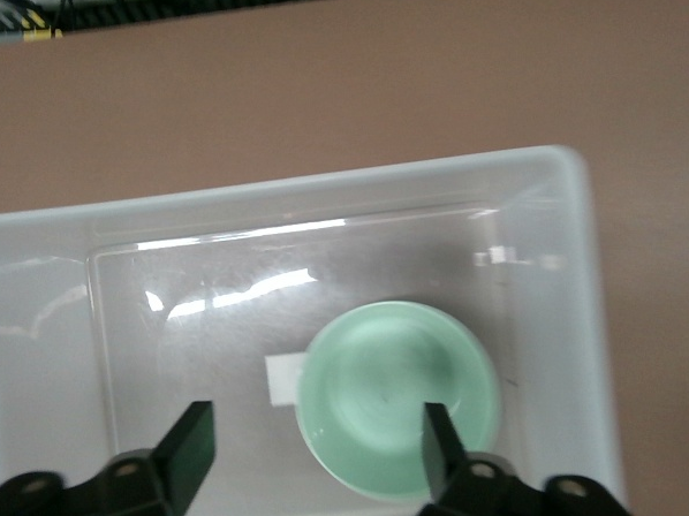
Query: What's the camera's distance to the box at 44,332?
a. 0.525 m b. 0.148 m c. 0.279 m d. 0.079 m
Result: c
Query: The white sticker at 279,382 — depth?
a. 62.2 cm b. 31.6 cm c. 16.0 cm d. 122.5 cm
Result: b
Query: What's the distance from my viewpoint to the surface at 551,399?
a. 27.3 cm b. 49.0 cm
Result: a
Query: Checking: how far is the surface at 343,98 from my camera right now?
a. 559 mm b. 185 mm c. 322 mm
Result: c
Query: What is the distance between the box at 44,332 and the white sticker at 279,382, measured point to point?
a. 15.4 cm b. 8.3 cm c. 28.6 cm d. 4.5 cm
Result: a
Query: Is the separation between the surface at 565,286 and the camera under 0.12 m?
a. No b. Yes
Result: a
